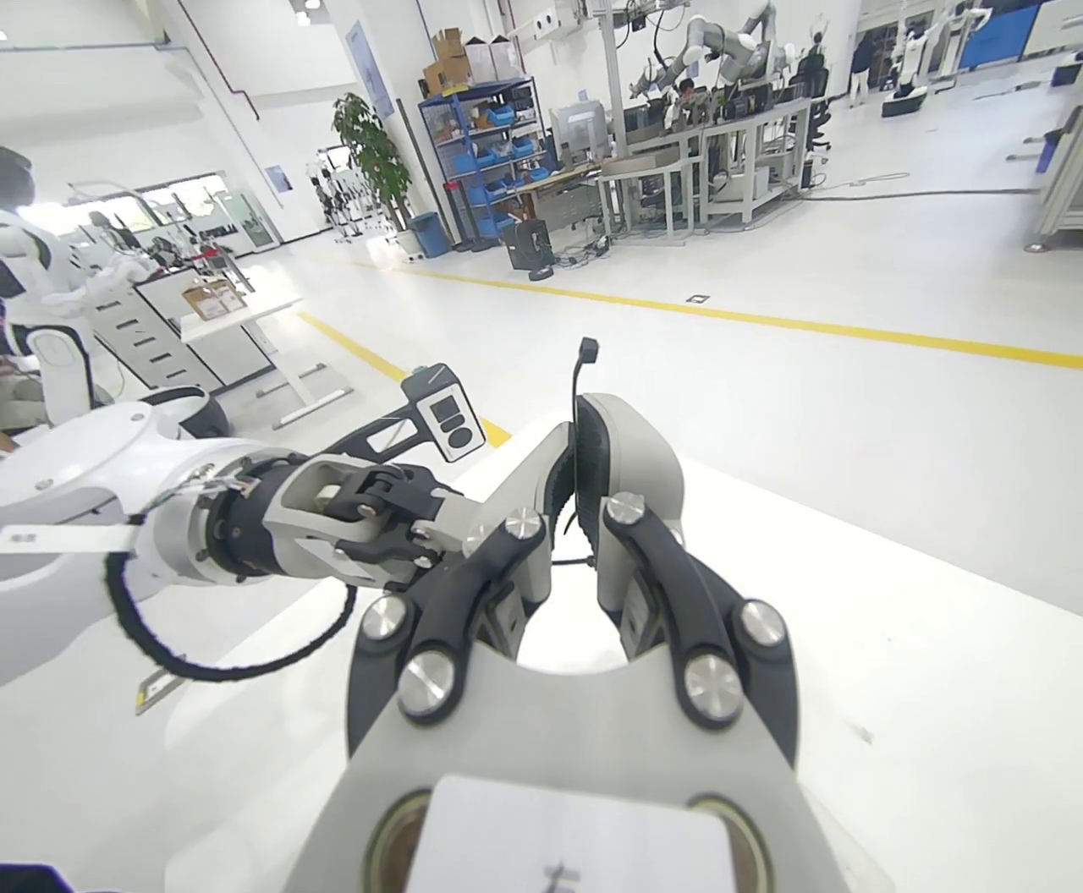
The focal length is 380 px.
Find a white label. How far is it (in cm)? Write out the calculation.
Pixel: (486, 835)
Edge pixels: (421, 834), (726, 834)
Apparent span = 726 - 421 = 305 px
Real span ~ 3.6 cm
Depth = focal length * real span / apparent span = 380 * 3.6 / 305 = 4.5 cm
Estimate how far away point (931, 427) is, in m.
1.30
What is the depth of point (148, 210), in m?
4.67
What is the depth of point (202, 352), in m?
2.77
